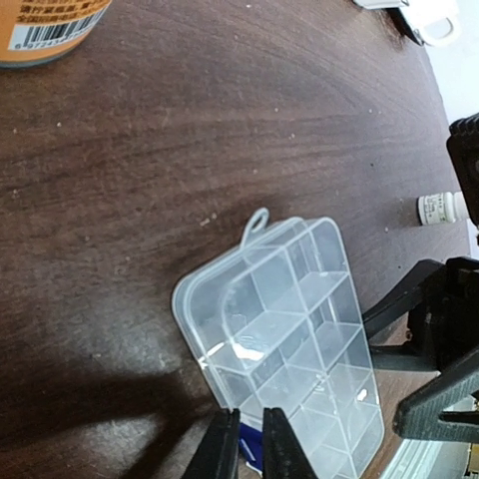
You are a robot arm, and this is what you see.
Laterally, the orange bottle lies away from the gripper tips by 2.0 inches to the left.
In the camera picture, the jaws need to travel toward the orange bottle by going up.
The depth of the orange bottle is 2.0 inches.
